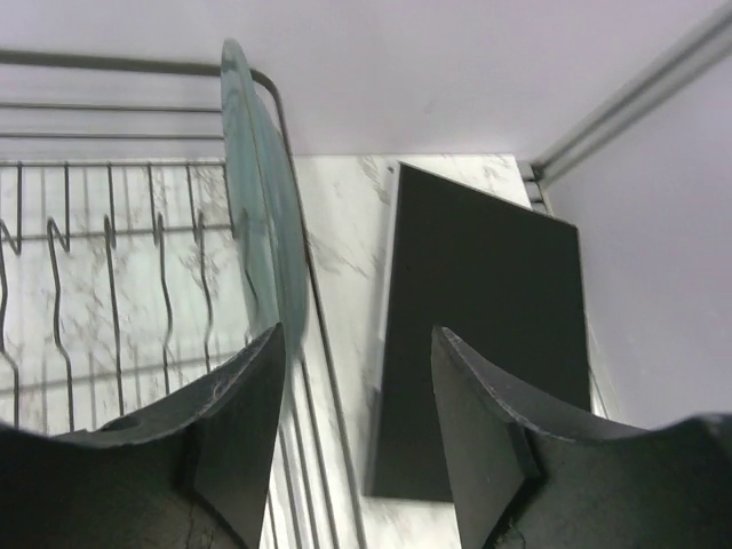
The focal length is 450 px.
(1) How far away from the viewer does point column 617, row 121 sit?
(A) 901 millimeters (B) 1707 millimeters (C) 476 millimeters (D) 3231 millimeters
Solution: C
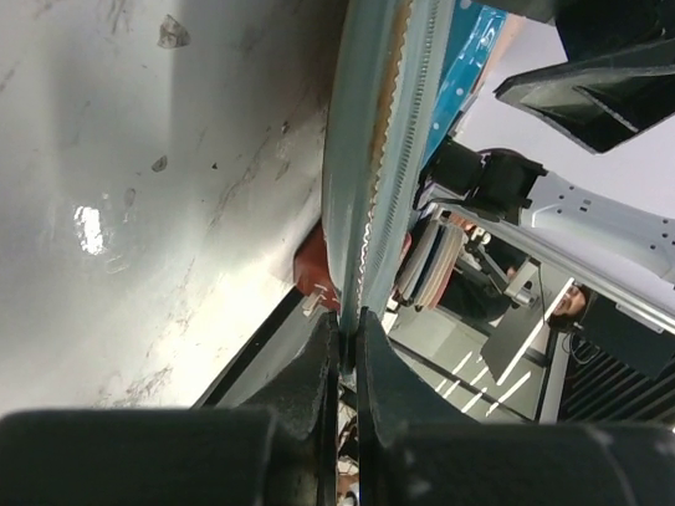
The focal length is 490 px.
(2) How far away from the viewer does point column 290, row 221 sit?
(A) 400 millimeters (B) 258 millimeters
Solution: B
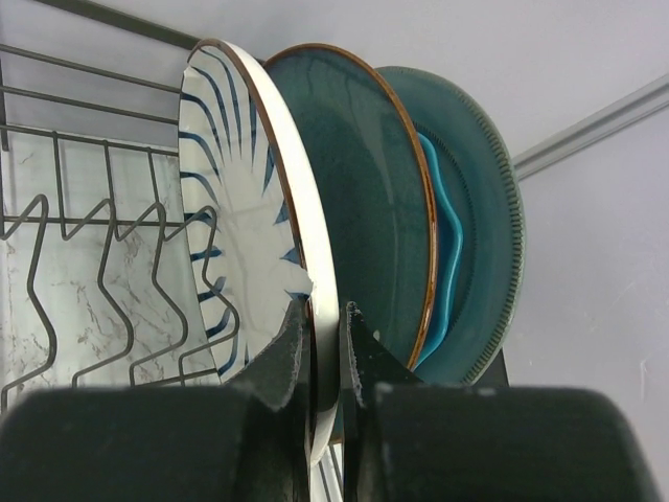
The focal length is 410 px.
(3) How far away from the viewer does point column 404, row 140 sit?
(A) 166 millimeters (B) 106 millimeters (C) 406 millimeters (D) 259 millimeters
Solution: A
